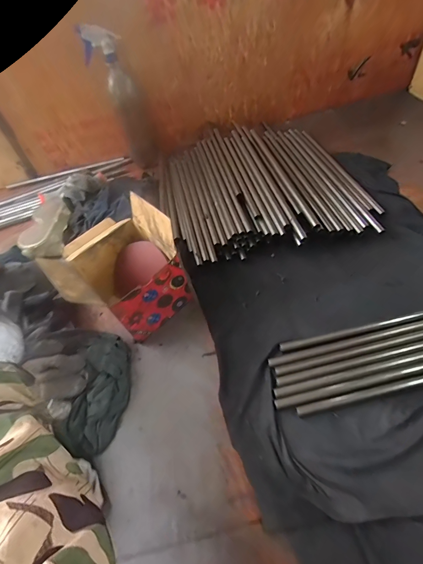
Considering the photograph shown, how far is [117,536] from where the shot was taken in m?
0.347

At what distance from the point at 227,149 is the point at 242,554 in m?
0.711

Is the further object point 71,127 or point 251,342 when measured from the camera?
point 71,127

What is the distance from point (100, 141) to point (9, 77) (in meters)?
0.222

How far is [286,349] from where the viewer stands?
43.8 centimetres

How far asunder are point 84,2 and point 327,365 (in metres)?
0.821

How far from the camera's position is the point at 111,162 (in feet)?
2.713

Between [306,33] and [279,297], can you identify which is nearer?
[279,297]

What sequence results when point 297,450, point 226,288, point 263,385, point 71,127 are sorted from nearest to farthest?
point 297,450
point 263,385
point 226,288
point 71,127

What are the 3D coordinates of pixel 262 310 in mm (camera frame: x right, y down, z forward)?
(88, 48, 501)

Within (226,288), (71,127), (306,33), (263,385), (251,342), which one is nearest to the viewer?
(263,385)

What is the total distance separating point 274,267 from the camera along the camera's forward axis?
21.19 inches

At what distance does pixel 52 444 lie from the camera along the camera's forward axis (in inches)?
9.99

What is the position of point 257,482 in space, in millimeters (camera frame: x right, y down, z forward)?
(56, 249, 360)

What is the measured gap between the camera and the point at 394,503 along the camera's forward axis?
0.323 meters

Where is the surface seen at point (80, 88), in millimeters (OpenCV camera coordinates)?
(-316, -466, 702)

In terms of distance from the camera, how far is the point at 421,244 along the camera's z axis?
51.7 cm

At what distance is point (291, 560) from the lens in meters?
0.312

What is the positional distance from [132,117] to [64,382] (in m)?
0.610

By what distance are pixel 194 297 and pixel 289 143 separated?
18.14 inches

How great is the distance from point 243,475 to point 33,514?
0.830 ft

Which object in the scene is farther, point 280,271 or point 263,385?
point 280,271

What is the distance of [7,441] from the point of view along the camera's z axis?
0.748ft
